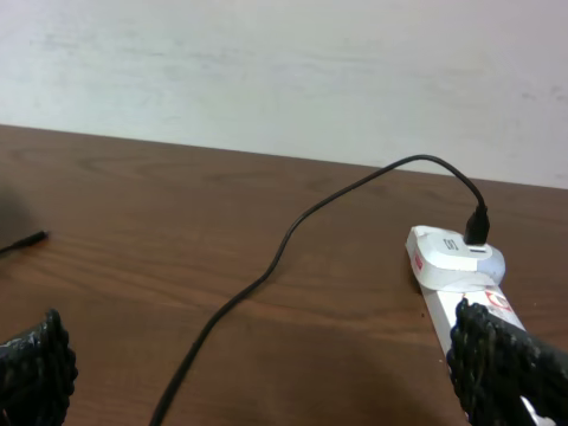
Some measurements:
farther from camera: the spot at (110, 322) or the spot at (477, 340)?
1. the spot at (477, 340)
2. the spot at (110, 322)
2

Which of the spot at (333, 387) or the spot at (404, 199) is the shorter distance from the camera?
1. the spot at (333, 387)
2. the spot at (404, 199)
1

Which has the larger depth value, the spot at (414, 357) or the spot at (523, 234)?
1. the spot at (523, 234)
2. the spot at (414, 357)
1

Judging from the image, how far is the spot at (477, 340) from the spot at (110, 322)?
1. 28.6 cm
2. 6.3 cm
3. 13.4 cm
1

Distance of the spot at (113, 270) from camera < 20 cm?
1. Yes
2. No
2

